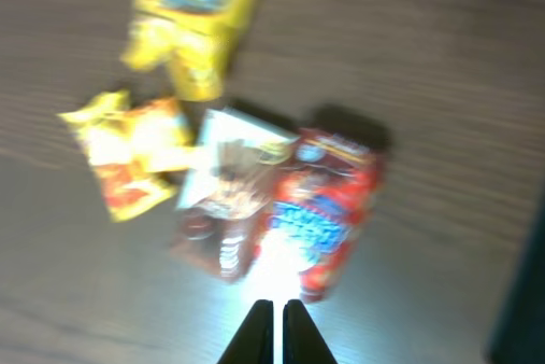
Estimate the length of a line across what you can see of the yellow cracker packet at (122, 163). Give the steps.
Physical size ≈ 12.4 cm
Endpoints: (91, 101), (146, 210)
Apparent size = √((146 − 91)² + (210 − 101)²) = 122 px
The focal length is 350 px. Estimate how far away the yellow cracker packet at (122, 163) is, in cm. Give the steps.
Depth = focal length × physical size ÷ apparent size = 350 × 12.4 ÷ 122 = 35.6 cm
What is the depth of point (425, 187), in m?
0.305
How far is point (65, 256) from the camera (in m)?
0.415
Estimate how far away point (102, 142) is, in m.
0.345
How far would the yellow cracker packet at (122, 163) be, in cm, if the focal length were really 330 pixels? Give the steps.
Depth = focal length × physical size ÷ apparent size = 330 × 12.4 ÷ 122 = 33.5 cm
